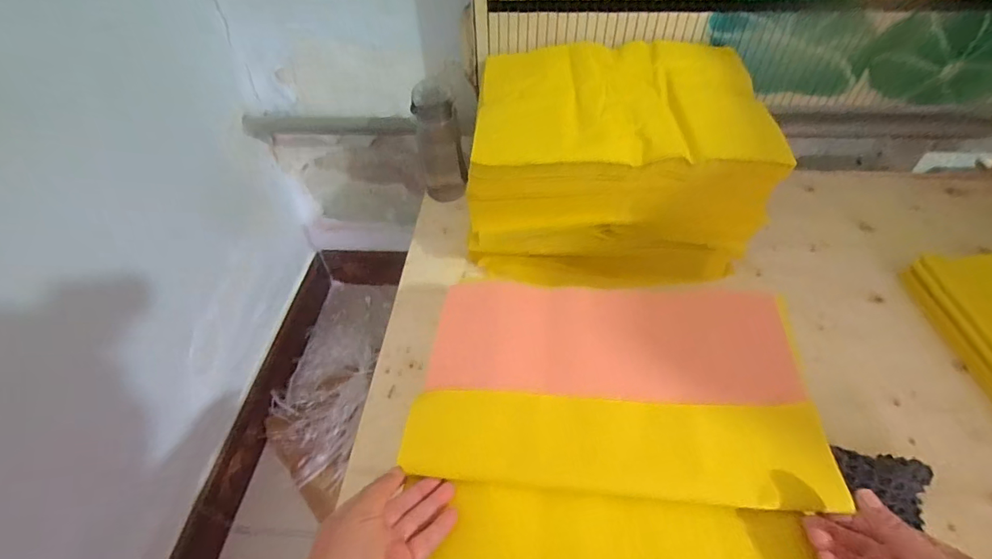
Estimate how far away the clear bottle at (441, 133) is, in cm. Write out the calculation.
Edge pixels: (426, 78), (450, 201)
Physical span ~ 20.2 cm
Span in the image = sqrt((450 - 426)**2 + (201 - 78)**2) = 125 px
Focal length ~ 450 px
Distance from the camera = focal length * physical span / span in the image = 450 * 20.2 / 125 = 72.7 cm
